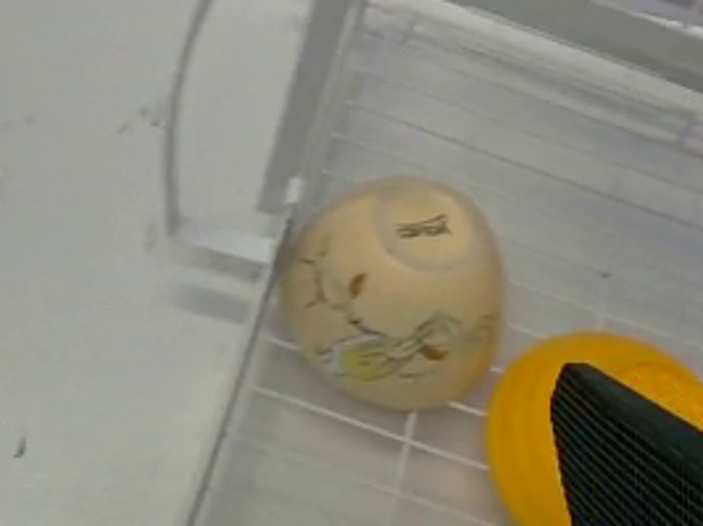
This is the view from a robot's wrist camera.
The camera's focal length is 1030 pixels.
the tan bowl near (393, 277) width (real): 4 inches.
d(the tan bowl near (393, 277), the yellow bowl near (522, 461)): 4 inches.
depth to the dish rack near (641, 122): 27 inches.
